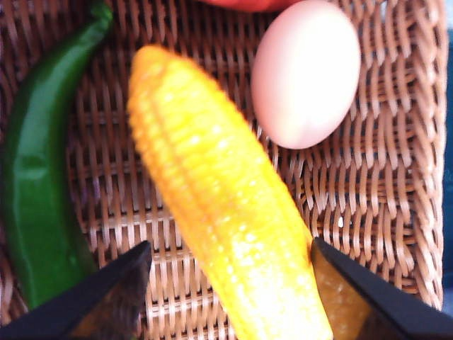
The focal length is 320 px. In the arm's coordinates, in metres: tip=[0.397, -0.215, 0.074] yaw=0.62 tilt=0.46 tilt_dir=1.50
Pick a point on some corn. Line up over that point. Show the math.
Corn: at (226, 213)
Going straight down, the gripper lands at: (234, 247)
Error right in the image ≈ -0.006 m
Error up in the image ≈ 0.015 m
Image right, in the arm's axes = (cos(yaw), sin(yaw)) = (cos(0.62), sin(0.62)) = (0.814, 0.581)
Image up, in the arm's axes = (-sin(yaw), cos(yaw)) = (-0.581, 0.814)
Move = error right × image right + error up × image up = -0.006 × (0.814, 0.581) + 0.015 × (-0.581, 0.814) = (-0.014, 0.009) m
New position = tip + move = (0.397, -0.215) + (-0.014, 0.009) = (0.383, -0.206) m
Distance to move = √((-0.014)² + 0.009²) = 0.017 m
Lined up already (within 0.02 m)? 0.017 < 0.02, so yes
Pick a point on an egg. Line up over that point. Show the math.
Egg: at (306, 74)
Going straight down, the gripper lands at: (234, 247)
Error right in the image ≈ 0.030 m
Error up in the image ≈ 0.067 m
Image right, in the arm's axes = (cos(yaw), sin(yaw)) = (cos(0.62), sin(0.62)) = (0.814, 0.581)
Image up, in the arm's axes = (-sin(yaw), cos(yaw)) = (-0.581, 0.814)
Move = error right × image right + error up × image up = 0.030 × (0.814, 0.581) + 0.067 × (-0.581, 0.814) = (-0.015, 0.072) m
New position = tip + move = (0.397, -0.215) + (-0.015, 0.072) = (0.382, -0.143) m
Distance to move = √((-0.015)² + 0.072²) = 0.074 m
Lined up already (within 0.02 m)? 0.074 ≥ 0.02, so no
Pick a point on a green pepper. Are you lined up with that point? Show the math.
Green pepper: at (35, 184)
Going straight down, the gripper lands at: (234, 247)
Error right in the image ≈ -0.068 m
Error up in the image ≈ 0.025 m
Image right, in the arm's axes = (cos(yaw), sin(yaw)) = (cos(0.62), sin(0.62)) = (0.814, 0.581)
Image up, in the arm's axes = (-sin(yaw), cos(yaw)) = (-0.581, 0.814)
Move = error right × image right + error up × image up = -0.068 × (0.814, 0.581) + 0.025 × (-0.581, 0.814) = (-0.070, -0.019) m
New position = tip + move = (0.397, -0.215) + (-0.070, -0.019) = (0.327, -0.234) m
Distance to move = √((-0.070)² + (-0.019)²) = 0.073 m
Lined up (within 0.02 m)? 0.073 ≥ 0.02, so no
